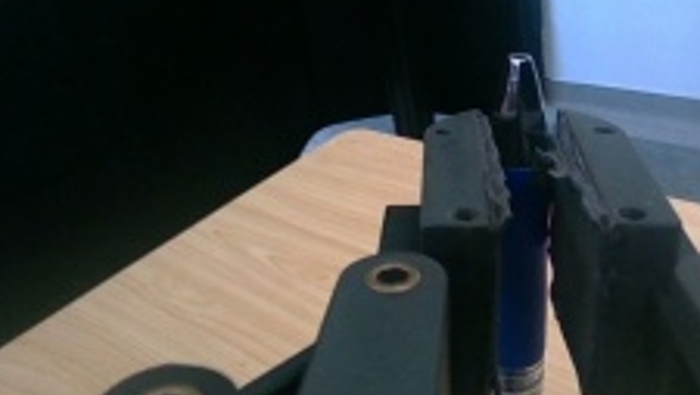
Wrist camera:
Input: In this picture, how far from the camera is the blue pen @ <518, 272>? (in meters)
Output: 0.099 meters
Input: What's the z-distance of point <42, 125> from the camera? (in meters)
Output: 1.227 meters
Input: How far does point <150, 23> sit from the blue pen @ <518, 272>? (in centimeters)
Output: 131.1 centimeters
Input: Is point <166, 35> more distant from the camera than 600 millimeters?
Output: yes
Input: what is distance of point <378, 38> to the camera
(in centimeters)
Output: 165.9 centimeters
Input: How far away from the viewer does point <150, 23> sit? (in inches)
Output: 51.4 inches
